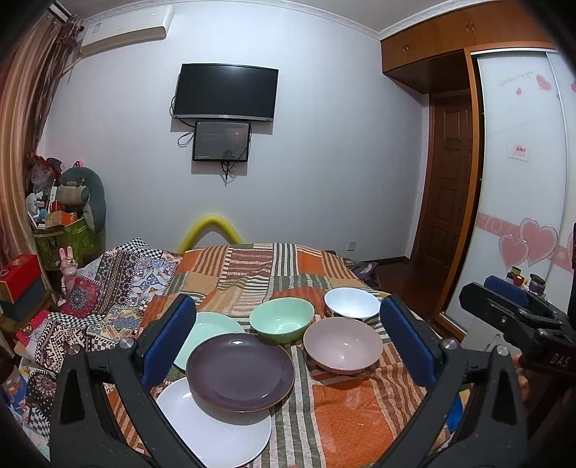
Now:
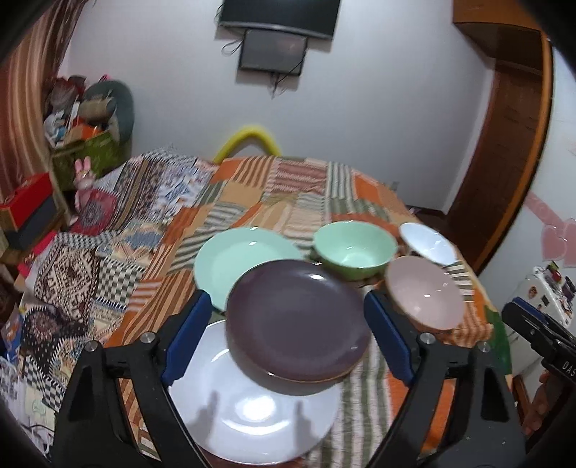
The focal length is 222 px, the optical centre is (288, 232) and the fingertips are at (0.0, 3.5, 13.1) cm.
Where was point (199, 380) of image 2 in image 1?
[171, 413]
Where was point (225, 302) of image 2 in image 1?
[186, 364]
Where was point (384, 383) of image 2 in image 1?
[312, 415]
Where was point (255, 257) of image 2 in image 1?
[207, 333]
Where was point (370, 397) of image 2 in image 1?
[299, 425]
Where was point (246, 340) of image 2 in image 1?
[199, 386]
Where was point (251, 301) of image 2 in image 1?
[202, 362]
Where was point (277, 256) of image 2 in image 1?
[223, 331]
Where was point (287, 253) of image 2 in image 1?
[232, 328]
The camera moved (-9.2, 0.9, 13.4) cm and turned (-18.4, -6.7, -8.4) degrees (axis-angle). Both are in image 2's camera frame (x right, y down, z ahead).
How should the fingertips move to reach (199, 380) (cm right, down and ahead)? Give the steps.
In image 1: (171, 413)
Lens distortion: too large to triangulate
Depth by eye ≈ 20.2 cm
Right of the camera ≈ -10.4 cm
Down from the camera ≈ 17.3 cm
From the fingertips = (right, down, depth) − fingertips = (-10.4, 17.3, 20.2) − (0.0, 3.5, 13.1) = (-10.4, 13.8, 7.1) cm
Would closing now pinch that exact spot? no
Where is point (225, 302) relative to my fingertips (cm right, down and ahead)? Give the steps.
In image 1: (186, 364)
Lens distortion: too large to triangulate
Depth by eye ≈ 30.4 cm
Right of the camera ≈ -9.3 cm
Down from the camera ≈ 10.1 cm
From the fingertips = (right, down, depth) − fingertips = (-9.3, 10.1, 30.4) − (0.0, 3.5, 13.1) = (-9.3, 6.6, 17.3) cm
Would closing now pinch that exact spot? no
